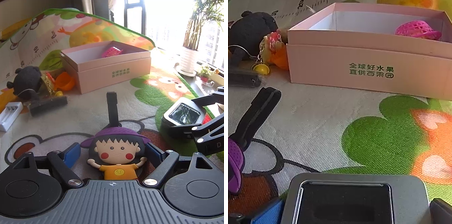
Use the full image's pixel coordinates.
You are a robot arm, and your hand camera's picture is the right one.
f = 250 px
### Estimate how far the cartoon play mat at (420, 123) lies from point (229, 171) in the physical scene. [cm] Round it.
Around 17 cm

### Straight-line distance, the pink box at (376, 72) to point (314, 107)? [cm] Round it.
Around 8 cm

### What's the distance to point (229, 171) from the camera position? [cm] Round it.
Around 16 cm

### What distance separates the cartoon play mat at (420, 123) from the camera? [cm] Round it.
Around 23 cm

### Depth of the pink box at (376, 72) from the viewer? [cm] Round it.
Around 27 cm

